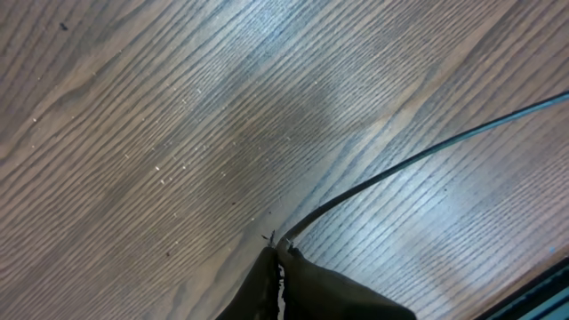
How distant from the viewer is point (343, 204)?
223 millimetres

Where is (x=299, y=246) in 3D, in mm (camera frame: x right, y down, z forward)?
(11, 69, 232)

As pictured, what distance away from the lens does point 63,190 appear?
8.38 inches

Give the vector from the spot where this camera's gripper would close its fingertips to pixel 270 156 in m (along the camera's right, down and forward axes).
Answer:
(-0.010, -0.036, 0.116)

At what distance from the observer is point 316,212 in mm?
224

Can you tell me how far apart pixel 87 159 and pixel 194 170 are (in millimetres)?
77

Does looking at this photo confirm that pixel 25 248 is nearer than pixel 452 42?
No

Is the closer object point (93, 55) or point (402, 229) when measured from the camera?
point (93, 55)

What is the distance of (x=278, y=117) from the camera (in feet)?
0.67

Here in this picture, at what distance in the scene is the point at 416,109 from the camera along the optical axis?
205mm

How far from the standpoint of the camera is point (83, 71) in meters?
0.19

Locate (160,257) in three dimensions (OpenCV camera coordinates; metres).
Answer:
(-0.100, 0.078, 0.230)

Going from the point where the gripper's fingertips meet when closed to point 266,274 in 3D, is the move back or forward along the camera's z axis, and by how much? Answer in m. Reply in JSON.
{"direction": "back", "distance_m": 0.022}

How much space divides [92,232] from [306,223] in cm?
16.7

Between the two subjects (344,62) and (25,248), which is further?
(25,248)

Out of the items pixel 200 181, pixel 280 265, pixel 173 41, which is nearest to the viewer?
pixel 280 265

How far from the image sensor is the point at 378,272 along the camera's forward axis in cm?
24.1

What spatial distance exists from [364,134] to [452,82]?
0.07 m

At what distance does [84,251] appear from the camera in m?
0.23

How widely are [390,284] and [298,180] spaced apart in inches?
4.91

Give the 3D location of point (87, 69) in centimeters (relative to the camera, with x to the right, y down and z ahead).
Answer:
(-13.2, -6.1, 19.1)

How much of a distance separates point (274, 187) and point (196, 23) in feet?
0.41

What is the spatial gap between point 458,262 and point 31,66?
0.35 m

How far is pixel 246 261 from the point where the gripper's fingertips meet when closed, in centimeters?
15.0

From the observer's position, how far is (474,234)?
23.4cm

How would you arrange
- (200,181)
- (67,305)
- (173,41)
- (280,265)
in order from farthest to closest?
1. (67,305)
2. (200,181)
3. (173,41)
4. (280,265)

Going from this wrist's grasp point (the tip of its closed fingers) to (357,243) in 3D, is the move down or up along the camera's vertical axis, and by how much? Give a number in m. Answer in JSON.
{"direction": "down", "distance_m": 0.033}
